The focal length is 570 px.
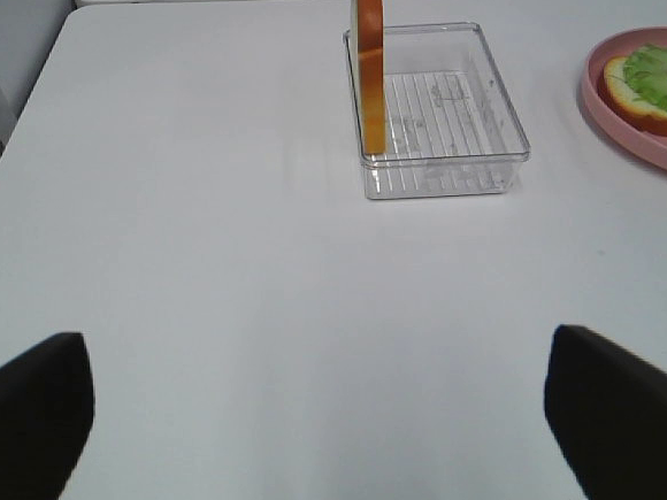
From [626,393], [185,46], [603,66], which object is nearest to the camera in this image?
[626,393]

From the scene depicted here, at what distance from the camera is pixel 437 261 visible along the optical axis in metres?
0.440

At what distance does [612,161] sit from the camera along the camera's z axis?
508 mm

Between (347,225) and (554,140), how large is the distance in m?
0.216

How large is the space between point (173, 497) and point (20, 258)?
0.750 feet

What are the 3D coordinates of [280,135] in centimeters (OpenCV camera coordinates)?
(-5.0, -10.8, 52.9)

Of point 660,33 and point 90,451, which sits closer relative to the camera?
point 90,451

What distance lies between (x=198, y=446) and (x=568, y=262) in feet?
0.974

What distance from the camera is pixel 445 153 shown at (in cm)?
51.3

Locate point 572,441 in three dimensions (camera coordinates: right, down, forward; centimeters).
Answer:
(4.6, 3.7, 11.4)

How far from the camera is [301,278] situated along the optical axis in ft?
1.411

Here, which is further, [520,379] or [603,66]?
[603,66]

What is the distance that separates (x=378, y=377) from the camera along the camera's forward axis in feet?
1.254

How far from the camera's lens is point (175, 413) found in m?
0.367

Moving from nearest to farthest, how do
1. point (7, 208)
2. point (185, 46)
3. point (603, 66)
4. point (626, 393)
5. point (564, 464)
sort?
point (626, 393), point (564, 464), point (7, 208), point (603, 66), point (185, 46)

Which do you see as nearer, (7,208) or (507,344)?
(507,344)

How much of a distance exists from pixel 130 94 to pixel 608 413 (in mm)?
561

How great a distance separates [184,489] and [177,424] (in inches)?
1.53

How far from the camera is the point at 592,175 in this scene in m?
0.497

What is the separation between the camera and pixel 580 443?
11.1 cm

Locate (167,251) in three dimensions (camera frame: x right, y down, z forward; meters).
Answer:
(-0.131, 0.001, 0.445)

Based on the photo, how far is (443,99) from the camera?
559 millimetres

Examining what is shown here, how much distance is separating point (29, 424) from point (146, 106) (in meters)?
0.506
